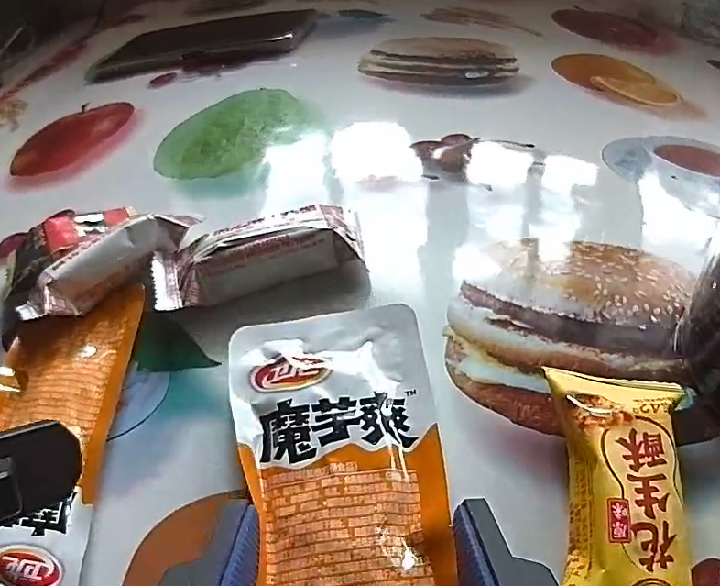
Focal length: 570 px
measured depth of the spot at pixel (133, 143) ... 28 centimetres
the spot at pixel (707, 537) depth from viewpoint ... 11 centimetres
the spot at pixel (327, 434) distance to camera ... 13 centimetres
distance from camera to the spot at pixel (609, 391) ... 13 centimetres
measured depth of the spot at pixel (670, 546) ... 10 centimetres
the spot at pixel (635, 352) depth from viewpoint ... 15 centimetres
